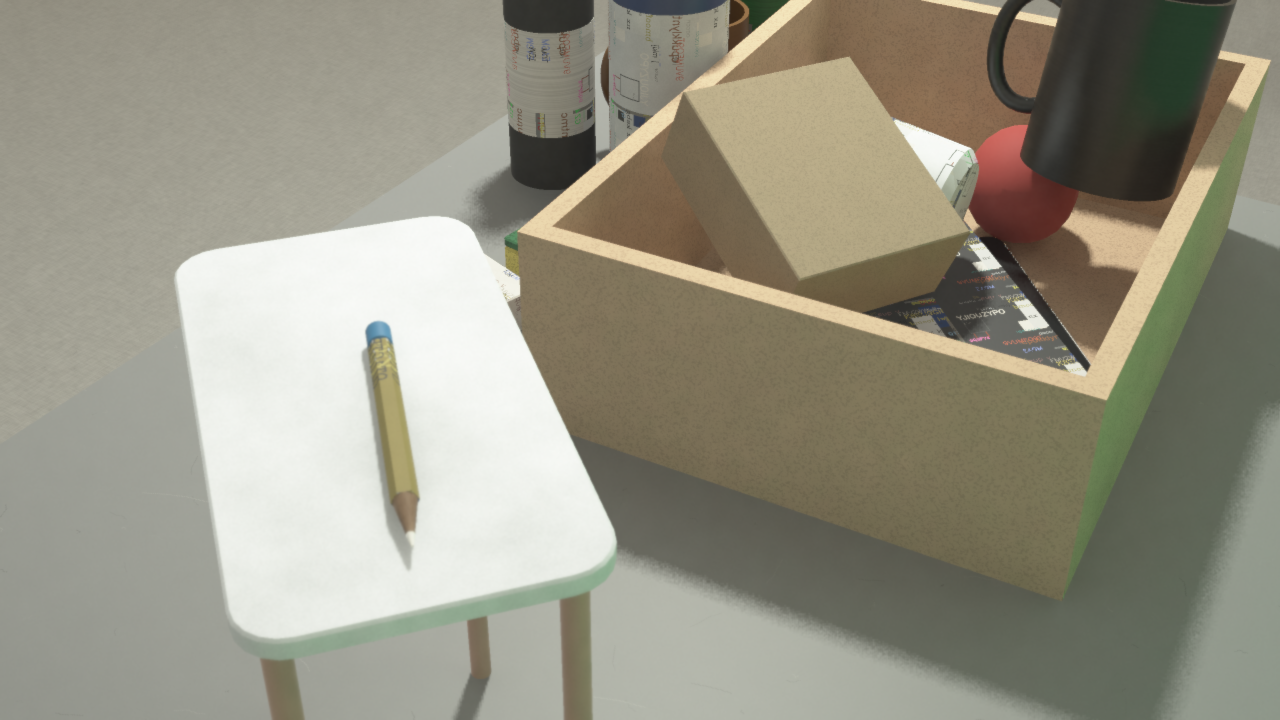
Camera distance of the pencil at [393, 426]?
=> 467 mm
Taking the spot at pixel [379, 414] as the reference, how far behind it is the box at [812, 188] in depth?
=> 304 mm
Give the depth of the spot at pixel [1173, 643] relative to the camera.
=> 718 mm
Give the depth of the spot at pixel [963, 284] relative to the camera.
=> 915 mm
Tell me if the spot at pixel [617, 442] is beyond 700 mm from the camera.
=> yes
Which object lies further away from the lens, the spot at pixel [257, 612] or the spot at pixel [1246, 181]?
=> the spot at pixel [1246, 181]
